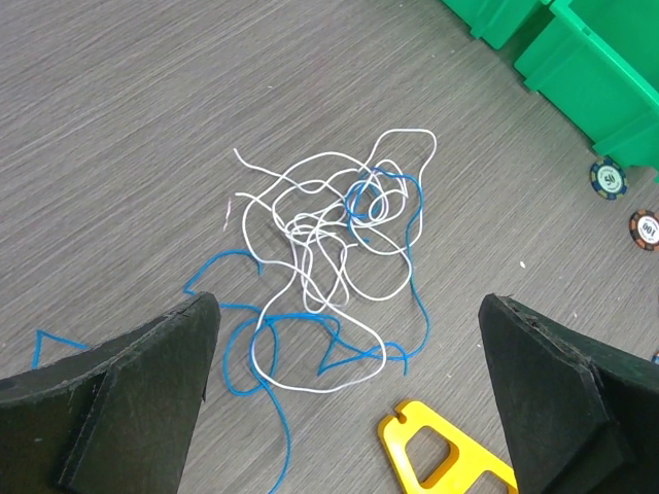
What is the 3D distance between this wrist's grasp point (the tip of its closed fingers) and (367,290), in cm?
18.8

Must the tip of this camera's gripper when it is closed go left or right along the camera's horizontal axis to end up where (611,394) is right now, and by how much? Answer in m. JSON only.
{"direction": "right", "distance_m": 0.039}

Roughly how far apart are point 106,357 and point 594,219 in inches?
16.32

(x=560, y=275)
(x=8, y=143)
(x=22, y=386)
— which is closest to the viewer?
(x=22, y=386)

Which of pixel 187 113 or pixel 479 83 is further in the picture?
pixel 479 83

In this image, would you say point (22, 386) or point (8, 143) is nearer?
point (22, 386)

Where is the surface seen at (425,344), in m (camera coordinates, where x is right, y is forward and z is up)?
(0.073, 0.332, -0.074)

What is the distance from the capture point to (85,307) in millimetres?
301

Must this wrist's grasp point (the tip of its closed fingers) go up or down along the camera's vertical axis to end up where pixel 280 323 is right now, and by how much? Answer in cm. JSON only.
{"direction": "down", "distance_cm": 3.6}

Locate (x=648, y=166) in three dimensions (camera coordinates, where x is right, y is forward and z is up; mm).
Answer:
(291, 382, 74)

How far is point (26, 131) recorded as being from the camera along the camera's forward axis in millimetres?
323

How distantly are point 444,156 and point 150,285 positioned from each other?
25.1cm

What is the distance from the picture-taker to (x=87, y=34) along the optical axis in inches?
13.74

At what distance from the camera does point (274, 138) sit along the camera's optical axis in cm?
35.3

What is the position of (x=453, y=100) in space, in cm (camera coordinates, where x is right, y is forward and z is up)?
(11.2, 39.3, 13.2)

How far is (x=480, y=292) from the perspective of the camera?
1.149 feet

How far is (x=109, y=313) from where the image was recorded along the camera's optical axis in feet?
0.993

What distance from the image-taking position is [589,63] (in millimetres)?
351

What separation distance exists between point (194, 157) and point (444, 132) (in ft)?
0.682

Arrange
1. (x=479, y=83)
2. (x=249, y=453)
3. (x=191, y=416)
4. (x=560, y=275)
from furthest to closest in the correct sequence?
(x=479, y=83)
(x=560, y=275)
(x=249, y=453)
(x=191, y=416)

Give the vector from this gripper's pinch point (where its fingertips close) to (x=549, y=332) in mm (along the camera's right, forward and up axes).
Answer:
(43, -49, -2)

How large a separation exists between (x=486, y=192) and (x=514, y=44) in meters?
0.165

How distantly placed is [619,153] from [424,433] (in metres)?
0.310

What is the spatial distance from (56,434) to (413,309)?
289 mm

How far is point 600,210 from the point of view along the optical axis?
1.282 ft

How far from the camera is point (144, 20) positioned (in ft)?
1.182

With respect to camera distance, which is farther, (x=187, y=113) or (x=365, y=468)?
(x=187, y=113)
